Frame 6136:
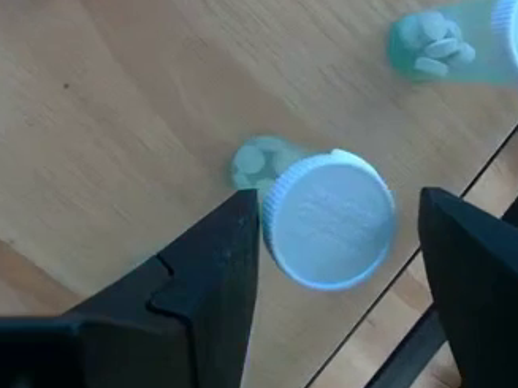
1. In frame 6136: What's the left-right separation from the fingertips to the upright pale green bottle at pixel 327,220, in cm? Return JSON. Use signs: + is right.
{"right_cm": -0.5}
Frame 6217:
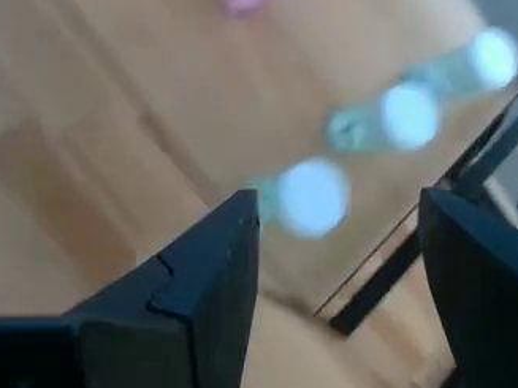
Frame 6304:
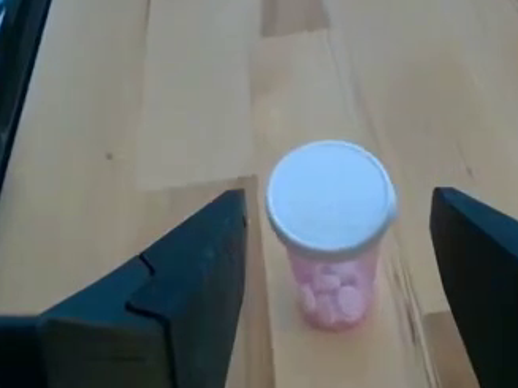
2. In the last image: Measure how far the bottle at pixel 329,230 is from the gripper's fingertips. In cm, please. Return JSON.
{"estimate_cm": 0.9}
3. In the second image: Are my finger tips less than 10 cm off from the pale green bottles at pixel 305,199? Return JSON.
{"estimate": true}
